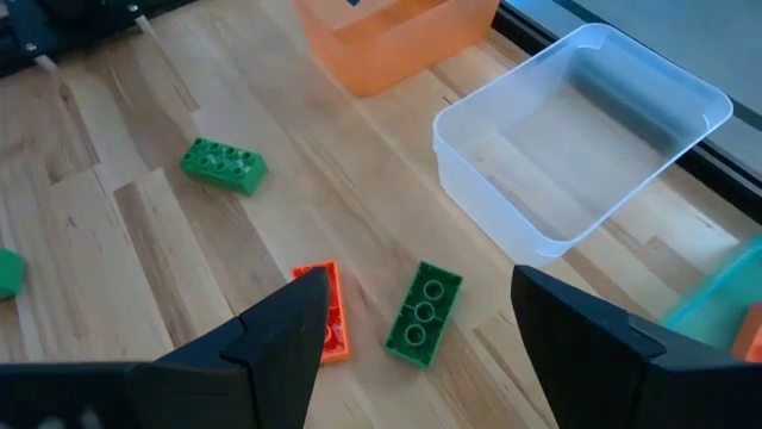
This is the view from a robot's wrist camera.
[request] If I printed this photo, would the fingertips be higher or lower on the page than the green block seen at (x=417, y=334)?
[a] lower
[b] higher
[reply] b
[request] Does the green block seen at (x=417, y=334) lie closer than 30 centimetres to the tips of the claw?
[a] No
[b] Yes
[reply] b
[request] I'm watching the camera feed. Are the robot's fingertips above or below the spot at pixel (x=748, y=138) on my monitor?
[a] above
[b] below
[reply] b
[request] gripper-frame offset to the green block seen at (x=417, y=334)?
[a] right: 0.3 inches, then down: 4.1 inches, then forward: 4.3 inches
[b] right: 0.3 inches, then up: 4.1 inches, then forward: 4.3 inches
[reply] a
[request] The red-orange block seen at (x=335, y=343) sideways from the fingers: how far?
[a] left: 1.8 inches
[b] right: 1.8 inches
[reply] a
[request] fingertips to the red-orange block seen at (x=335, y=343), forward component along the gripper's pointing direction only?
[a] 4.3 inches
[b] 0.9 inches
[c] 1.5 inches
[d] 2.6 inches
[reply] a
